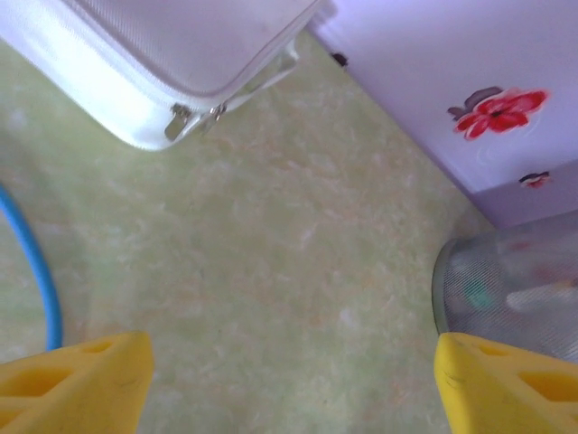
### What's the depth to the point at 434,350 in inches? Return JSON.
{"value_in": 18.6}

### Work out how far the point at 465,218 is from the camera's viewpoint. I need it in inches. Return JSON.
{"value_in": 23.6}

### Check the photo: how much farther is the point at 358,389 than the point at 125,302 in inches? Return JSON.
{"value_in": 4.5}

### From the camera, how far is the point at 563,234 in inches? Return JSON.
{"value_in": 16.0}

